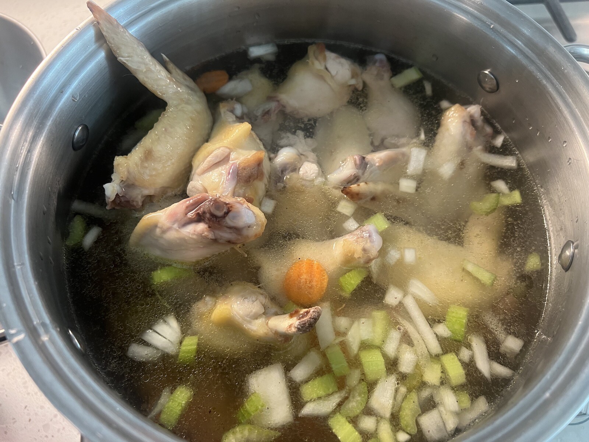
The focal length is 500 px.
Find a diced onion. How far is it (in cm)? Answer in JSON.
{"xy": [480, 355], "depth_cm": 27.5}
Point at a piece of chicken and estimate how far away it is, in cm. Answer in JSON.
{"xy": [450, 265], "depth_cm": 28.9}
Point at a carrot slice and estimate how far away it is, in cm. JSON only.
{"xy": [306, 282], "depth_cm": 27.7}
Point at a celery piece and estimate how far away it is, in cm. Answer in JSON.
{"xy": [175, 406], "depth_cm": 25.6}
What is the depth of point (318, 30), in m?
0.350
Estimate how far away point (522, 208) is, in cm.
31.2
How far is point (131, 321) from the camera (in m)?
0.276
